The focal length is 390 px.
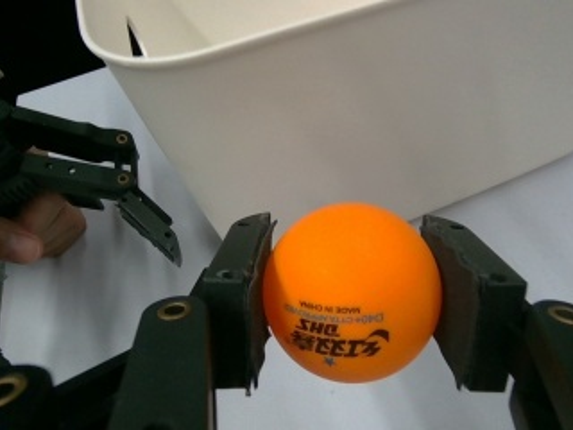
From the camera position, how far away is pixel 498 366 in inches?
2.64

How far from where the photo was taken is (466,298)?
6.6cm

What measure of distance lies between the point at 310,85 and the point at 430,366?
0.149 m

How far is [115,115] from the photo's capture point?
33.9 cm

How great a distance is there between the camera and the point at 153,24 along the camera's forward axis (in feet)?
0.757

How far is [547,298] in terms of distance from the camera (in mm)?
197

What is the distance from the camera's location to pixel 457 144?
18.0 cm

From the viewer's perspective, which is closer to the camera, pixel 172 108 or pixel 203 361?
pixel 203 361

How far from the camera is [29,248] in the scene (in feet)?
0.667

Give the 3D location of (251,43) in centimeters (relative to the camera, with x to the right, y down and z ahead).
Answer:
(-0.9, -4.7, 10.7)

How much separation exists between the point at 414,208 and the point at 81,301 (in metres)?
0.210

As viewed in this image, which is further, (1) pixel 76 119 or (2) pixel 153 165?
(1) pixel 76 119

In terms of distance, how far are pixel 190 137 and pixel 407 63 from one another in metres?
0.078

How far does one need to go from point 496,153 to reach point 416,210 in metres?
0.051

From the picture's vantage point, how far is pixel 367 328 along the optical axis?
6.4 centimetres

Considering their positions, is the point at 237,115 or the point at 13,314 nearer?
the point at 237,115

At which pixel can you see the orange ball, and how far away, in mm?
(351, 291), 64 mm

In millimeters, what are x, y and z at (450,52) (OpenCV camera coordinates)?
(57, -57, 133)
